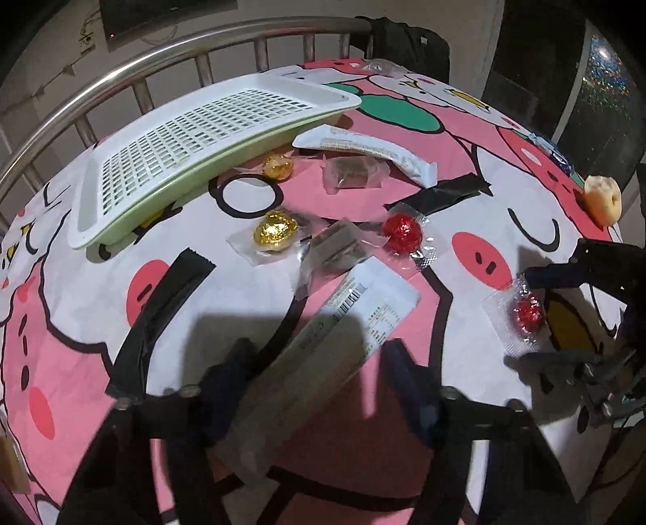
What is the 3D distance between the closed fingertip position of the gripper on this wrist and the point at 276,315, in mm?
27

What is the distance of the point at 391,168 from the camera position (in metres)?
0.192

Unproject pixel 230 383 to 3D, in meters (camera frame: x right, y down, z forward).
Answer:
(-0.035, 0.041, 0.087)

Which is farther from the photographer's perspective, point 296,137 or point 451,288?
point 296,137

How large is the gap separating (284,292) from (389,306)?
0.058m

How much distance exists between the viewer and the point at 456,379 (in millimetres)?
112

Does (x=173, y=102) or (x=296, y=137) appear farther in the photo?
(x=173, y=102)

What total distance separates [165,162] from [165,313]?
0.554 feet

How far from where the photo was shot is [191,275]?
0.139 meters

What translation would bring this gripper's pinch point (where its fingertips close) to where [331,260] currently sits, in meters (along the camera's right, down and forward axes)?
(0.007, -0.045, 0.005)

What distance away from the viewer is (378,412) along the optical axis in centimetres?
10.6

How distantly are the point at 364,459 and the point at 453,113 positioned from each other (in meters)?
0.464

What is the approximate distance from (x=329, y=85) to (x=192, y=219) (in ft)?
1.158

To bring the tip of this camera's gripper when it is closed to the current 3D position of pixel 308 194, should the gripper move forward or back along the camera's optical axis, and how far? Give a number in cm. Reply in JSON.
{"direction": "forward", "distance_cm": 5.0}

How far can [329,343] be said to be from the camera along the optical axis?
11.5cm

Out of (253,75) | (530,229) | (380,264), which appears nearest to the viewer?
(380,264)

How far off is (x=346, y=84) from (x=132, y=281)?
439mm

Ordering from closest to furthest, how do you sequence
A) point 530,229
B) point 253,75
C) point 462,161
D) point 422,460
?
point 422,460, point 530,229, point 462,161, point 253,75

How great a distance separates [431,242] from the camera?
15.9 centimetres

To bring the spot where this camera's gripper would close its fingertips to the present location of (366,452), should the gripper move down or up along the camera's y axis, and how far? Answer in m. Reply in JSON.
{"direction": "down", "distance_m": 0.048}

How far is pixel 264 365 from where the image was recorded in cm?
11.8

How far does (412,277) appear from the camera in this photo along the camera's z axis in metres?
0.145

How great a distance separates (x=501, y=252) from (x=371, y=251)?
111mm

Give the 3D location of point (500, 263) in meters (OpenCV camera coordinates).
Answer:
(0.137, -0.012, 0.152)

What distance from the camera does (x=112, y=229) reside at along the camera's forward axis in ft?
0.459

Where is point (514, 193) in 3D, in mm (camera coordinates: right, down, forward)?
(216, -94, 200)

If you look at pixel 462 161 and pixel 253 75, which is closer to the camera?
pixel 462 161
